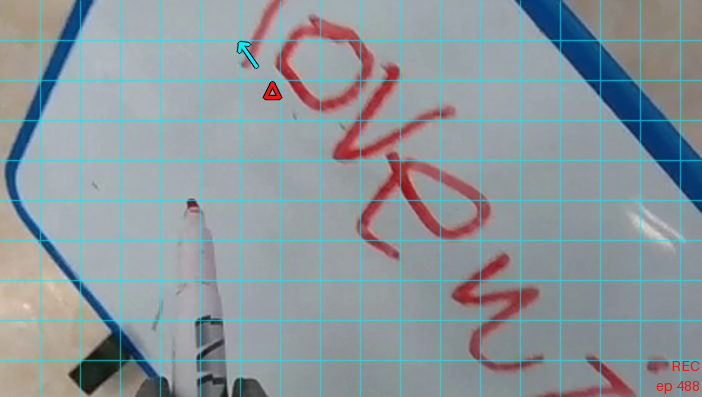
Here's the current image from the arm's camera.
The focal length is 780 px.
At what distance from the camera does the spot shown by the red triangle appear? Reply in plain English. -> The depth of the spot shown by the red triangle is 8.8 inches.
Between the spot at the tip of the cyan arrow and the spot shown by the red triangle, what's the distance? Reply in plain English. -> Going straight from the spot at the tip of the cyan arrow to the spot shown by the red triangle covers 0.6 inches.
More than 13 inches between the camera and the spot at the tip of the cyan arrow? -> no
